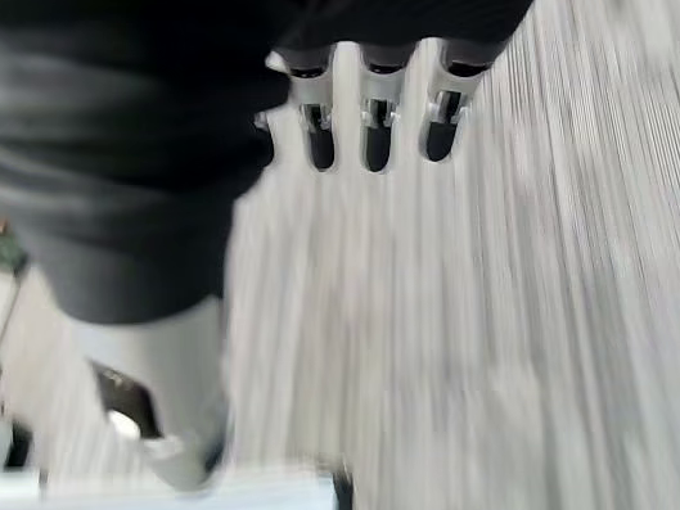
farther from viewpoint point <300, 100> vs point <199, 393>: Point <300, 100>
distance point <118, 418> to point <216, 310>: 3cm
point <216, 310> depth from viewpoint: 7cm
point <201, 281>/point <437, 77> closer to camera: Point <201, 281>
